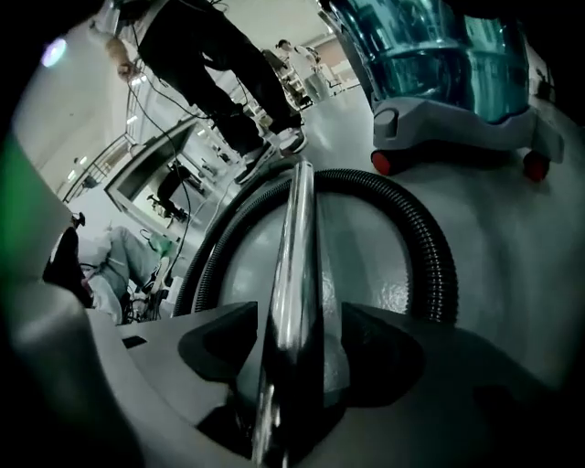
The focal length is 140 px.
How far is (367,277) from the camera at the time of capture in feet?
0.52

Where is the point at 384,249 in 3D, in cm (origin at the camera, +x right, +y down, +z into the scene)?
(11.7, 1.8, 16.7)

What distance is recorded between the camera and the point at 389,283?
142 millimetres

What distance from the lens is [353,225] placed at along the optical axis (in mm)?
212

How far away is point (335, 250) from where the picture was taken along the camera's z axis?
0.20 metres

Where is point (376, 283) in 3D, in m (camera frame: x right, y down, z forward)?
(0.097, 0.059, 0.151)

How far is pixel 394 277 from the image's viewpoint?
0.14 meters

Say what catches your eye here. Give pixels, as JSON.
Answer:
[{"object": "wand", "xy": [298, 238]}, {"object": "hose", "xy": [432, 247]}]

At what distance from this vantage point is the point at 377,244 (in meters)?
0.17

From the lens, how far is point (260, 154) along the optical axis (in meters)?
0.62

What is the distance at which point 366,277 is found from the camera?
161 millimetres
